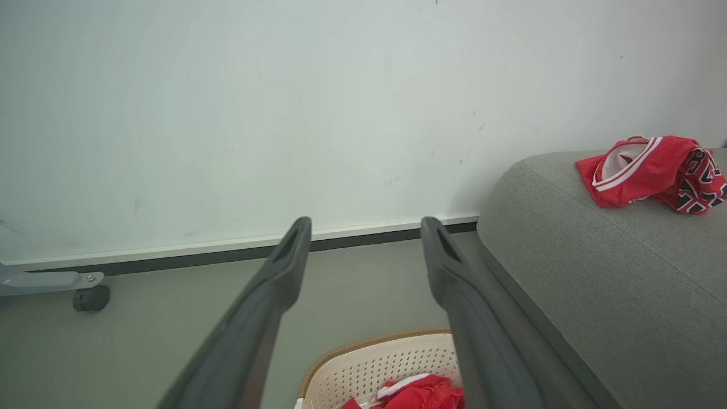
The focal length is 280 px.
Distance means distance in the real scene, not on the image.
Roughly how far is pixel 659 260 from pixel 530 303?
244mm

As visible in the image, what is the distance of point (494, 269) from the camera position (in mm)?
686

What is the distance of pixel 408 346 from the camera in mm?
460

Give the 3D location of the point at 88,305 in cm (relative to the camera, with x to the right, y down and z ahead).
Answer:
(-55.8, 17.7, 52.4)

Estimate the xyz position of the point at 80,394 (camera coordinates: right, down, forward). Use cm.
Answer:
(-49.3, 30.5, 43.6)

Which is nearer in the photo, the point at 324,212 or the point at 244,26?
the point at 244,26

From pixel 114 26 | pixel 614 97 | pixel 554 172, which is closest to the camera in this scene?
pixel 114 26

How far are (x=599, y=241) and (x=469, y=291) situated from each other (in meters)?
0.513

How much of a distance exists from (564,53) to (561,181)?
1.133 feet

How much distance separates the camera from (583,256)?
46.9 cm

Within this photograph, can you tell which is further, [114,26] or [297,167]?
[297,167]

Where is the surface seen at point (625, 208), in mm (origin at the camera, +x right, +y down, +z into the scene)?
(438, -17, 451)

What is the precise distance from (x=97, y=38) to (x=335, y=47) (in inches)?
15.08

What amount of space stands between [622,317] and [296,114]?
0.665 meters

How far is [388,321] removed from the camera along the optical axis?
624 millimetres

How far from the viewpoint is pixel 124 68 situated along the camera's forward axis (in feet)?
1.420

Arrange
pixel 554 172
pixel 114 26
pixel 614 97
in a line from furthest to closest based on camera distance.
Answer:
pixel 614 97
pixel 554 172
pixel 114 26

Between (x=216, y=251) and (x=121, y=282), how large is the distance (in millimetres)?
219

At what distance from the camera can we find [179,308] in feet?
1.948

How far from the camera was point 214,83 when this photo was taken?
0.485m

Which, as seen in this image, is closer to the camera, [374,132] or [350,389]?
[350,389]

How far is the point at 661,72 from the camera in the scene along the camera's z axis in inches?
28.96

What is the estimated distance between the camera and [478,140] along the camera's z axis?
711 mm
